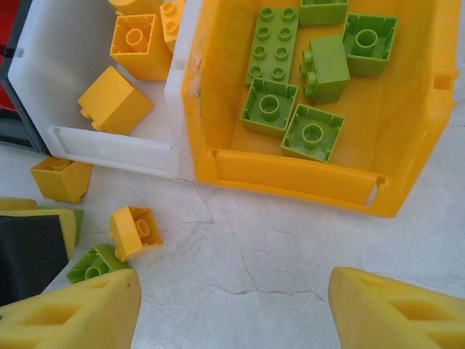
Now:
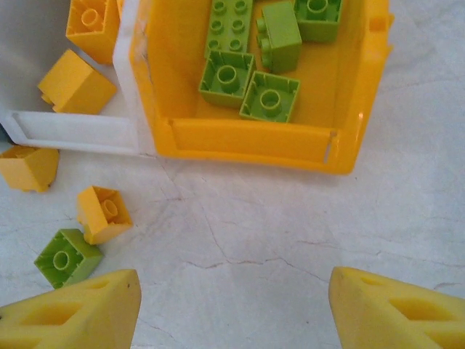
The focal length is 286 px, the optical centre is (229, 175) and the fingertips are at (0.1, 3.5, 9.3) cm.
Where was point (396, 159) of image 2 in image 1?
[436, 201]
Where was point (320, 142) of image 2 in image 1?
[364, 186]
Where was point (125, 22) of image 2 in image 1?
[178, 53]
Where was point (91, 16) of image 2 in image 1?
[136, 36]
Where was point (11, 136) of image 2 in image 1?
[50, 149]
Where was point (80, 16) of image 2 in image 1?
[124, 35]
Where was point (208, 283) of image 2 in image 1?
[236, 310]
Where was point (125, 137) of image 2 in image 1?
[164, 161]
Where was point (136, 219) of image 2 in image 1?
[167, 238]
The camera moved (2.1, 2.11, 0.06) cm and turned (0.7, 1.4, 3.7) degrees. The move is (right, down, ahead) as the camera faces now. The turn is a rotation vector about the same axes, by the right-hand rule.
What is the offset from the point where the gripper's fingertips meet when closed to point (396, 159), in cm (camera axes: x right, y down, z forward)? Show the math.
In image 1: (436, 201)
Lens distortion: small
Without the rotation = (436, 201) rotated by (-0.7, -1.4, -3.7) degrees = (427, 191)
Disparity in y = 191 − 159 = 32 px
Pixels from centre = 191 − 175 = 16 px
Depth = (focal length × move down − pixels from centre × move ahead) ÷ disparity = (286 × 2.11 − 16 × 0.06) ÷ 32 = (603.46 − 0.96) ÷ 32 = 602.5 ÷ 32 = 18.8 cm
Right of the camera = (x − centre x) × depth ÷ focal length = (396 − 229) × 18.8 ÷ 286 = 11.0 cm
Down from the camera = (y − centre y) × depth ÷ focal length = (159 − 175) × 18.8 ÷ 286 = -1.1 cm
Offset = (right, down, depth) − fingertips = (11.0, -1.1, 18.8) − (0.1, 3.5, 9.3) = (10.9, -4.6, 9.5) cm
Between the fingers? no
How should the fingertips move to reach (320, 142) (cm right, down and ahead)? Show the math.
In image 1: (364, 186)
Lens distortion: small
Without the rotation = (364, 186) rotated by (-0.7, -1.4, -3.7) degrees = (356, 181)
Disparity in y = 181 − 142 = 39 px
Pixels from centre = 181 − 175 = 6 px
Depth = (focal length × move down − pixels from centre × move ahead) ÷ disparity = (286 × 2.11 − 6 × 0.06) ÷ 39 = (603.46 − 0.36) ÷ 39 = 603.1 ÷ 39 = 15.5 cm
Right of the camera = (x − centre x) × depth ÷ focal length = (320 − 229) × 15.5 ÷ 286 = 4.9 cm
Down from the camera = (y − centre y) × depth ÷ focal length = (142 − 175) × 15.5 ÷ 286 = -1.8 cm
Offset = (right, down, depth) − fingertips = (4.9, -1.8, 15.5) − (0.1, 3.5, 9.3) = (4.8, -5.3, 6.2) cm
Between the fingers? no
